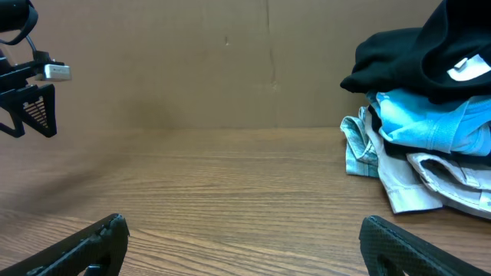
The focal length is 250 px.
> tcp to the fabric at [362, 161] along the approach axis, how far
about 27.2 centimeters
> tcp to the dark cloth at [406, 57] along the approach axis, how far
about 24.0 centimeters
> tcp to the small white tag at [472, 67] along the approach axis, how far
about 20.8 centimeters
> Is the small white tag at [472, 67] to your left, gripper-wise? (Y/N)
N
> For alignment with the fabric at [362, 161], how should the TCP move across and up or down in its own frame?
right by 18.8 centimeters and down by 12.8 centimeters
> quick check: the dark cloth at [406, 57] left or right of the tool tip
right
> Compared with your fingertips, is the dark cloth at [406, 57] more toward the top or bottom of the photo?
top
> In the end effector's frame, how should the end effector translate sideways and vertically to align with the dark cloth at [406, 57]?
right by 19.6 centimeters and up by 3.5 centimeters
